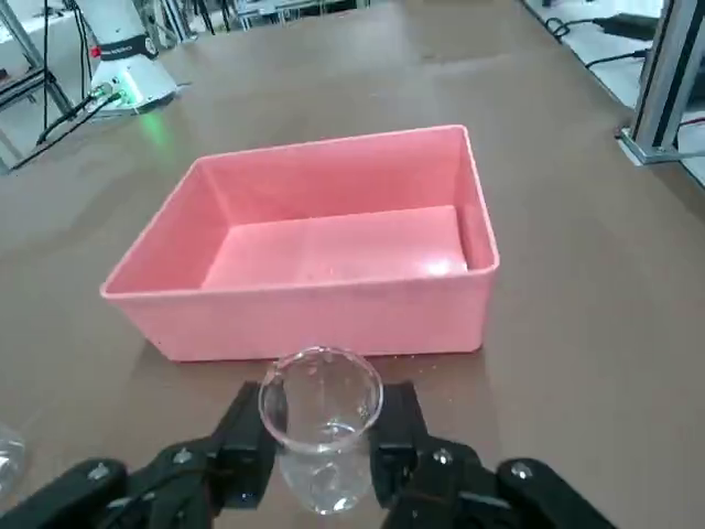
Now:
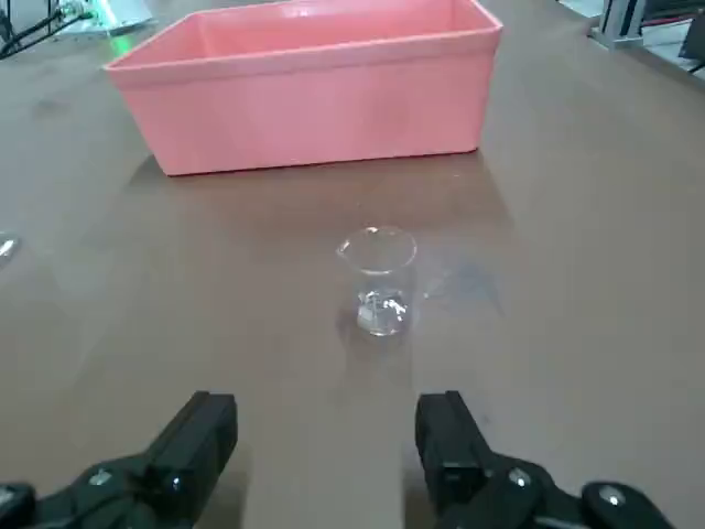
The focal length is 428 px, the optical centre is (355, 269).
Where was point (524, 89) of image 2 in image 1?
[541, 235]
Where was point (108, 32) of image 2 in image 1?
[136, 109]
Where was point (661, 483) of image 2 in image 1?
out of view
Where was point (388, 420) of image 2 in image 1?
out of view
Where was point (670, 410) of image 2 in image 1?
out of view
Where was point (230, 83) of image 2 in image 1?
[223, 305]
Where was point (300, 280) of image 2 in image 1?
out of view
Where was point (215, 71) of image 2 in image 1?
[207, 298]
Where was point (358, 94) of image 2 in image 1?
[351, 313]
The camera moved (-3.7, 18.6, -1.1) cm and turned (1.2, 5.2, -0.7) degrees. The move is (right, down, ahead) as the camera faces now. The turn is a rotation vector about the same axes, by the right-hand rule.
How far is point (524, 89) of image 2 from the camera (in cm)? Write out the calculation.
Same point in image 1: (541, 235)
Lens distortion: small
With the camera's turn undone = (541, 235) rotated by (-1.2, -5.2, 0.7) degrees = (497, 247)
Parallax in y = 247 − 89 = 158 px
Pixels from centre = 247 − 269 = -22 px
Depth = (focal length × move down − pixels from centre × move ahead) ÷ parallax = (428 × 18.6 − (-22) × (-1.1)) ÷ 158 = (7960.8 − 24.2) ÷ 158 = 7936.6 ÷ 158 = 50.2 cm
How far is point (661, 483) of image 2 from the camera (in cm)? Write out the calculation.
Same point in image 1: out of view, so can't triangulate
Estimated depth ≈ 16.5 cm
